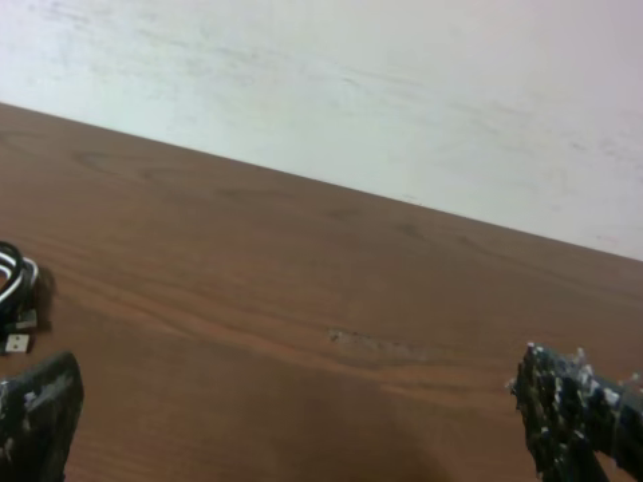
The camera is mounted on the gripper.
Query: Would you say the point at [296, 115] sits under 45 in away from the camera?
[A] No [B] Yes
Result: B
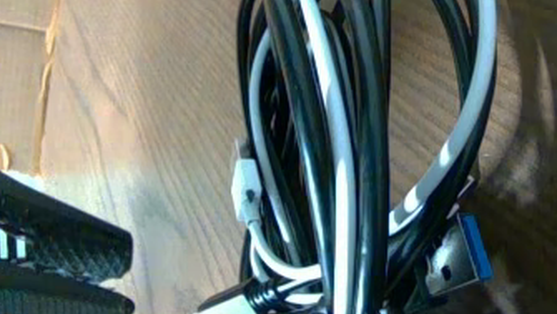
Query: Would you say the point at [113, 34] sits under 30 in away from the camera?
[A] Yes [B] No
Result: A
